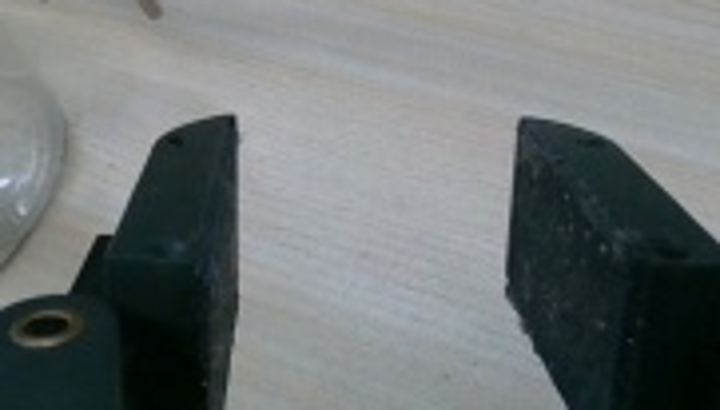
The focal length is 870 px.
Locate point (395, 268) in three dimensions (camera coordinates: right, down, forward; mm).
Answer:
(6, 12, 169)

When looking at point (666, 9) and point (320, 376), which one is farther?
point (666, 9)

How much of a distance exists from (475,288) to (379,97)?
5.0 cm

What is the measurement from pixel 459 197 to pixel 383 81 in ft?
0.115

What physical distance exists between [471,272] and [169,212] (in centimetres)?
9.5

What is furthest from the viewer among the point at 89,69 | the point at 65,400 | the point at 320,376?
the point at 89,69

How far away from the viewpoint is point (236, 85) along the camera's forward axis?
19.8 centimetres

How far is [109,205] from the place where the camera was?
185 millimetres

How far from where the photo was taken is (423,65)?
19.4 centimetres

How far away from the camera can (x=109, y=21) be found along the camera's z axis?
0.216 meters

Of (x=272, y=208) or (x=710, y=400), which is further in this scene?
(x=272, y=208)

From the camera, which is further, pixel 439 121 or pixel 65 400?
pixel 439 121

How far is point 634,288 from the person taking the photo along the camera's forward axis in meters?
0.076

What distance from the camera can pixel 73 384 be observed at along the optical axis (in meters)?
0.064

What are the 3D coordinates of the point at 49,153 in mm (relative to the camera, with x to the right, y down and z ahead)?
(-68, -11, 184)

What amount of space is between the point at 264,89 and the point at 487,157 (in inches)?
2.11

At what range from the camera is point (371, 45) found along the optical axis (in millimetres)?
200

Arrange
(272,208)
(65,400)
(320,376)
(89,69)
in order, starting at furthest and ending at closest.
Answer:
(89,69) → (272,208) → (320,376) → (65,400)

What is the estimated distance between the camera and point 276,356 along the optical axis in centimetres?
16.2

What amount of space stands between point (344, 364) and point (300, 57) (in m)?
0.076

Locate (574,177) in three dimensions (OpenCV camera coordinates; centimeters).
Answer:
(2.1, -0.3, 8.9)

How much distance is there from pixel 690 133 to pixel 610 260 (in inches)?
4.29

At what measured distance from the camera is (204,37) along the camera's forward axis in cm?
20.8
